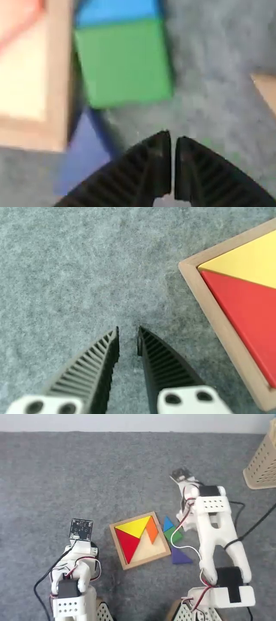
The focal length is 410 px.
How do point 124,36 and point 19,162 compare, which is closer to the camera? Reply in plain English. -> Going with point 124,36.
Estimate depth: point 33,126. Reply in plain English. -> I'd estimate 18 cm.
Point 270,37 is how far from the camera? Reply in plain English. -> Around 16 cm.
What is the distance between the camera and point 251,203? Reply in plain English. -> Around 10 cm.
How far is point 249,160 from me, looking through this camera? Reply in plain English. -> Depth: 18 cm.
